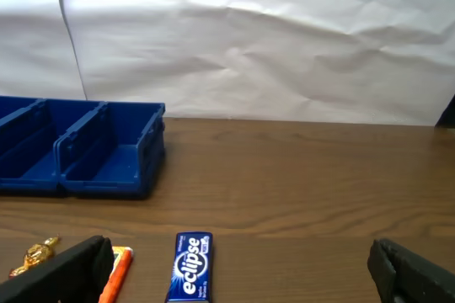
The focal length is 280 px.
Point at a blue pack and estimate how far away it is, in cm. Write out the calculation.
Location: (190, 268)
Endpoints: (173, 266), (211, 267)
Size in pixels = sqrt((211 - 173)^2 + (267 - 266)^2) = 38 px
Physical size ≈ 3.6 cm
Depth = focal length * physical size / size in pixels = 280 * 3.6 / 38 = 26.5 cm
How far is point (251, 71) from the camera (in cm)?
56.6
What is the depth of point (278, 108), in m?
0.621
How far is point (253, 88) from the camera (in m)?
0.588
